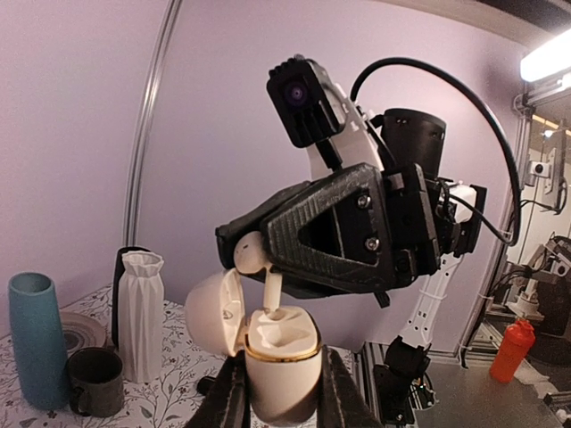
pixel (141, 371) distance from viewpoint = 45.0 centimetres.
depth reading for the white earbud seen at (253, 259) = 10.5 centimetres.
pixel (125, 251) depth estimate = 51.3 centimetres.
